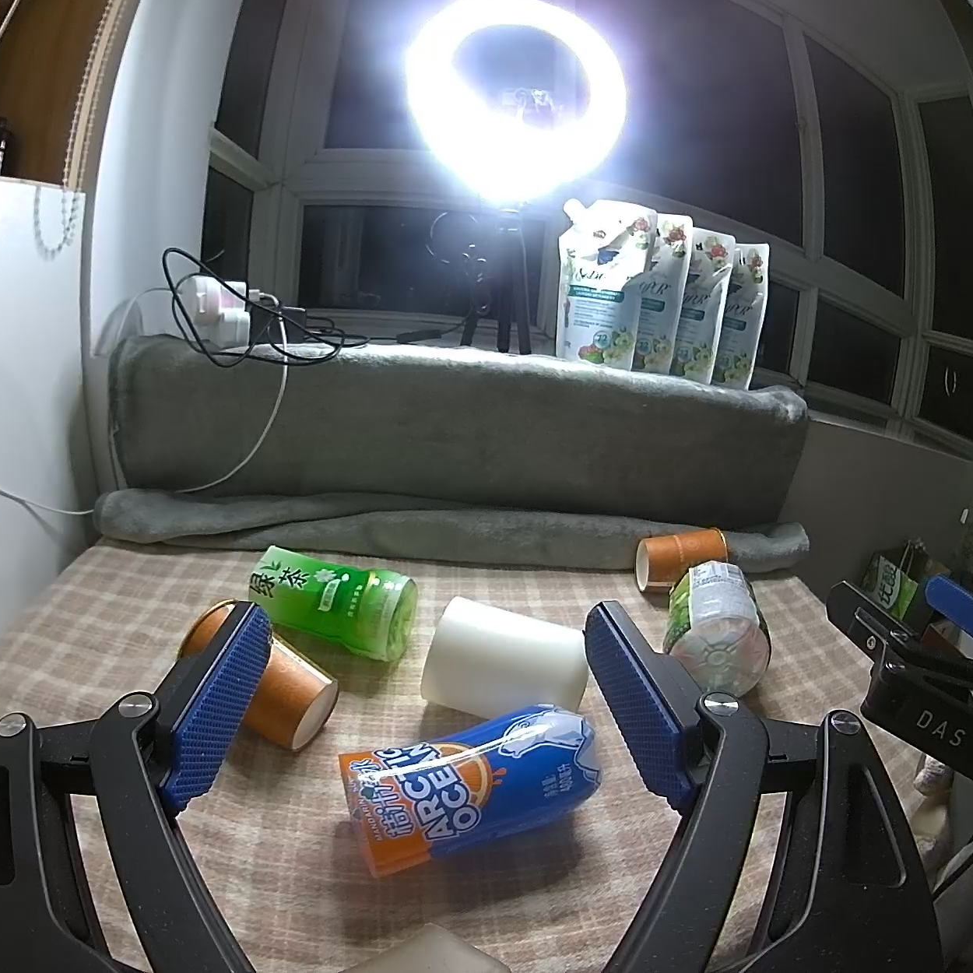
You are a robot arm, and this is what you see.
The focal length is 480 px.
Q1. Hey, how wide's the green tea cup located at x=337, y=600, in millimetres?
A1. 55 millimetres

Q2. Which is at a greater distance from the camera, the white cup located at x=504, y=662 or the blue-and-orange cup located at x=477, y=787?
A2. the white cup

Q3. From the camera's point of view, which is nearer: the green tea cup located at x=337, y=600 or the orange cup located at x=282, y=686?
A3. the orange cup

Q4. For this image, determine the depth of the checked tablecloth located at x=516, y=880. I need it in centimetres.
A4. 17.2 centimetres

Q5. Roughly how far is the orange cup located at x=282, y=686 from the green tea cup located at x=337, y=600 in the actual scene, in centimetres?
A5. 8.6 centimetres

